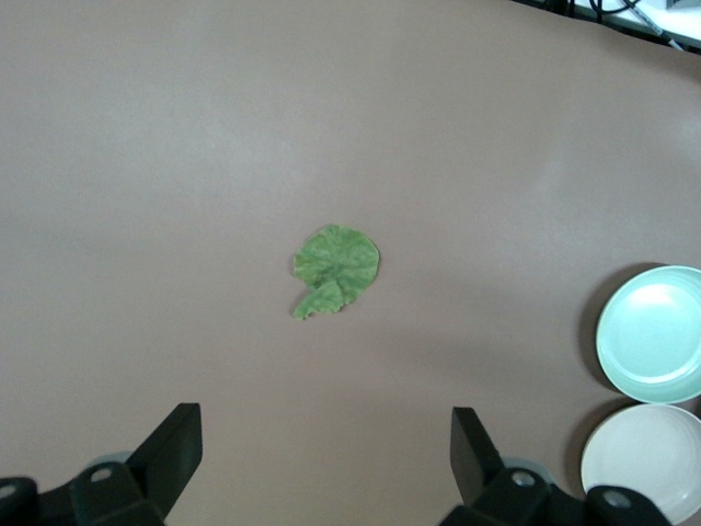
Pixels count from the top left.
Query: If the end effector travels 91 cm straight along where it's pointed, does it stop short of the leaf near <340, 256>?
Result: nope
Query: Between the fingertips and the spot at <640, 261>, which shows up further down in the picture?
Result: the fingertips
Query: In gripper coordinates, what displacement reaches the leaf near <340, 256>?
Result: left 1.0 cm; up 3.9 cm; forward 43.6 cm
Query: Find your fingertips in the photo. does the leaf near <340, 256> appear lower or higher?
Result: higher
